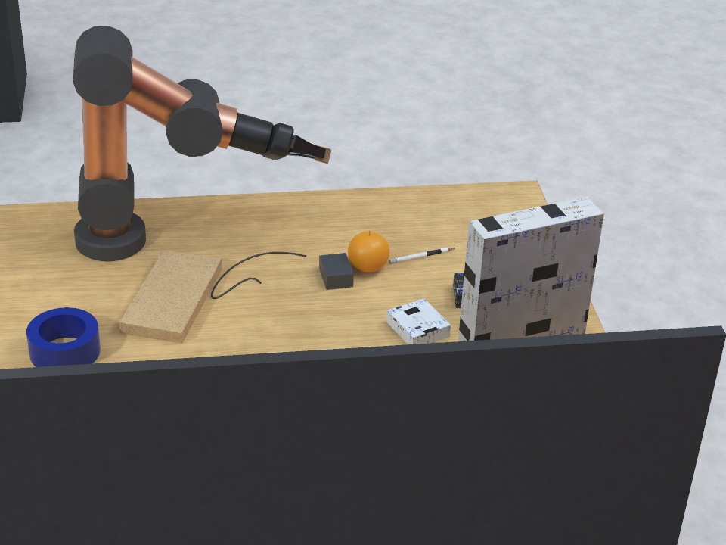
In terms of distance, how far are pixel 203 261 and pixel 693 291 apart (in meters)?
1.586

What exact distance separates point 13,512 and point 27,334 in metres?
0.429

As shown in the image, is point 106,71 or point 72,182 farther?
point 72,182

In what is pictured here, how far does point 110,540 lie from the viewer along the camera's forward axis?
1.931 metres

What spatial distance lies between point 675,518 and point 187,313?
86.3 cm

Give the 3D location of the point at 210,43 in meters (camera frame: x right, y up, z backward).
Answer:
(-0.510, 0.766, -4.632)

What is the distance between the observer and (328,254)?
2.480 m

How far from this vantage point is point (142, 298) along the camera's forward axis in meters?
2.366

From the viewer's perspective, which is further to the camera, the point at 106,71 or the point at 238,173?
the point at 238,173

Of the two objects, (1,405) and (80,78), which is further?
(80,78)

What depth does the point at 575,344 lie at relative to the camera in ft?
6.030

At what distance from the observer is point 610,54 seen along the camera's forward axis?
466.2cm

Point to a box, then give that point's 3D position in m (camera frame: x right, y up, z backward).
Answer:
(171, 296), at (-0.329, -0.041, -2.374)

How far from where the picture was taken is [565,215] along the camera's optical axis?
84.77 inches

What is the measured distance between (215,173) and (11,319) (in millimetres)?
1666

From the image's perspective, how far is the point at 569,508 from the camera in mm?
2020

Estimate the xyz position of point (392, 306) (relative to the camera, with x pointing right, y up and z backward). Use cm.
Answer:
(5.2, -6.0, -240.8)

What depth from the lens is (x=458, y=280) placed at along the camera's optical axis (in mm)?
2431

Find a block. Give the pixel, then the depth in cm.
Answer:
[336, 271], 243.9 cm
